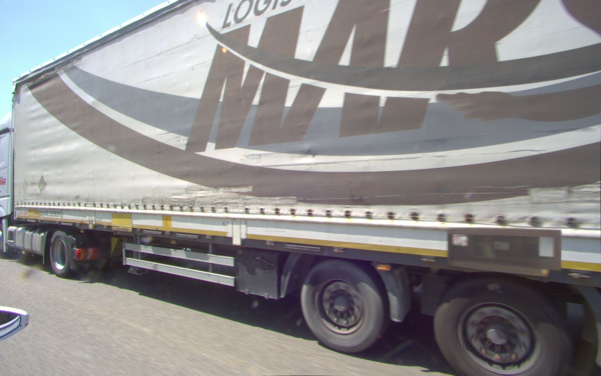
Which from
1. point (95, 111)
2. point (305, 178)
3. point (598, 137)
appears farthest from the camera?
point (95, 111)

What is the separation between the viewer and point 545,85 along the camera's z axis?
6.89 ft

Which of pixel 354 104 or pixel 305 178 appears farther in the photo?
pixel 305 178

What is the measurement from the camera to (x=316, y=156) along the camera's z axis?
300 cm

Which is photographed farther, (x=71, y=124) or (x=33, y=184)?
(x=33, y=184)

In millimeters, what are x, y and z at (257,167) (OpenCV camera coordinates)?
(-475, -278, 3349)

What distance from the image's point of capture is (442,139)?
2401 millimetres

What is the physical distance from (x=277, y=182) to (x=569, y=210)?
235 cm

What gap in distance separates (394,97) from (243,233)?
6.77 feet

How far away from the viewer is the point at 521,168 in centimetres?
216

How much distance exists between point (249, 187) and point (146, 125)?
2.16 m

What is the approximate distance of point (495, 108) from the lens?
224cm

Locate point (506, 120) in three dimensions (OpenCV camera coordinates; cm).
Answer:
(147, -50, 220)

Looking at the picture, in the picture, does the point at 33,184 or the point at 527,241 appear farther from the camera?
the point at 33,184

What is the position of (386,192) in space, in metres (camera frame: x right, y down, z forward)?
(0.74, -0.01, 2.65)

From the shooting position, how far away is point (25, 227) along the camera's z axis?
7.01m

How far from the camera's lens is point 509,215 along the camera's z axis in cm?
220

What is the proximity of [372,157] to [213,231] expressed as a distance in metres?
2.12

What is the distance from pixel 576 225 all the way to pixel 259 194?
8.64 feet

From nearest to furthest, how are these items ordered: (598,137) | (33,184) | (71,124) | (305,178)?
(598,137) < (305,178) < (71,124) < (33,184)

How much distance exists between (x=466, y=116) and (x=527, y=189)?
65 cm

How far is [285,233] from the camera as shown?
3.19 m

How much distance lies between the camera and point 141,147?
4462 mm
